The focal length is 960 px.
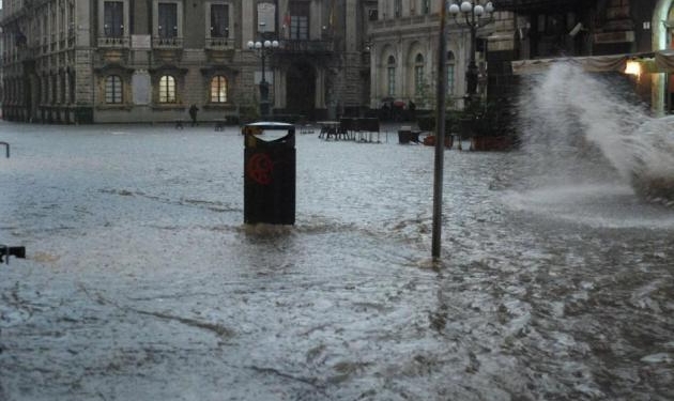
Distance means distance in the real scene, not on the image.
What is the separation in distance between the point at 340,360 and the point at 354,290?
188 cm

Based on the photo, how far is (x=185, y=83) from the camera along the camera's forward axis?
60781mm

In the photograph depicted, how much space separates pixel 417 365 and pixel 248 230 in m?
5.29

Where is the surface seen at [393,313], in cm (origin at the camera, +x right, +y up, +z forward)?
(37, -74, 629)

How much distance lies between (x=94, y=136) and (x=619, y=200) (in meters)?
29.3

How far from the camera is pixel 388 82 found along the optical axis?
59062mm

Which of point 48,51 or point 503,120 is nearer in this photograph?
point 503,120

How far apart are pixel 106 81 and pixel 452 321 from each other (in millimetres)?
55782

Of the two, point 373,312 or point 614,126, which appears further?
point 614,126

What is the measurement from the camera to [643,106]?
26625 mm

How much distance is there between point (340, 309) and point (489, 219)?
205 inches

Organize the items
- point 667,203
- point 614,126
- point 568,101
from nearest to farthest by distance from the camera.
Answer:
point 667,203 → point 614,126 → point 568,101

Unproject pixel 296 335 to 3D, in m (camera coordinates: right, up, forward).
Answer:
(-0.24, -0.80, 5.70)

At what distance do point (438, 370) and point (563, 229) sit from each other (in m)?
5.60

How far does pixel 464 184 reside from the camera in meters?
16.0

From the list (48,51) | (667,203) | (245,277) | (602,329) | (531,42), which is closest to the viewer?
(602,329)

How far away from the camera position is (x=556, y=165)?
2017 cm

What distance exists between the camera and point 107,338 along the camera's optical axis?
5598mm

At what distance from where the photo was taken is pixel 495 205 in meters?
12.7

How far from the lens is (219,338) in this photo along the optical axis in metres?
5.63

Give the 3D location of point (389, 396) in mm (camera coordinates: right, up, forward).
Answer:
(252, -930, 4566)

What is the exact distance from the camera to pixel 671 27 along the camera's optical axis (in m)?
26.4

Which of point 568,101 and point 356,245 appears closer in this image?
point 356,245
